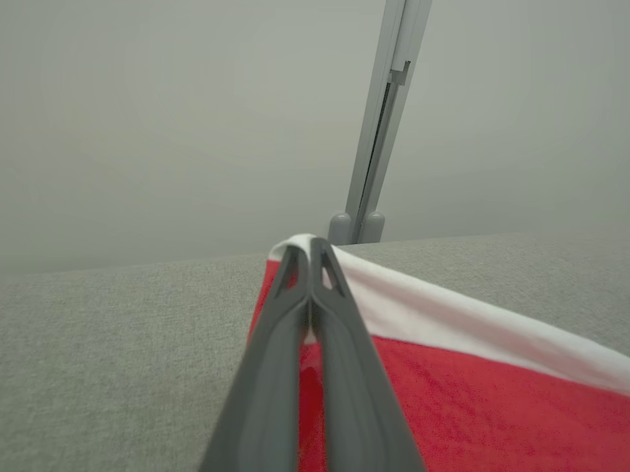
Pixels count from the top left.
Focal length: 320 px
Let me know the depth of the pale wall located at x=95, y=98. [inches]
15.5
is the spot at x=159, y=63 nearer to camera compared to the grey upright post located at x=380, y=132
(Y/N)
Y
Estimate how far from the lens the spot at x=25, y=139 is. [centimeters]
40.0
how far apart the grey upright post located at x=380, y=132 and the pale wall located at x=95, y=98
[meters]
0.406
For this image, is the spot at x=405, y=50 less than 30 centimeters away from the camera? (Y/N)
N
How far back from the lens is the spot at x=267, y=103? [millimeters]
450
